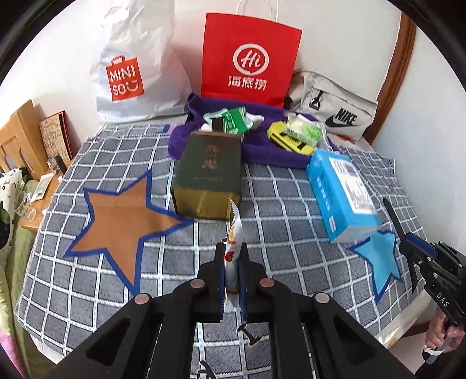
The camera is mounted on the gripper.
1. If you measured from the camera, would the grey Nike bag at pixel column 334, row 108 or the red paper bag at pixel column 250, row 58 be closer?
the red paper bag
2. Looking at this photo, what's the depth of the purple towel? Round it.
0.29 m
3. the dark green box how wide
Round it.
0.08 m
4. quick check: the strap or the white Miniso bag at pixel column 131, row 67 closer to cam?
the white Miniso bag
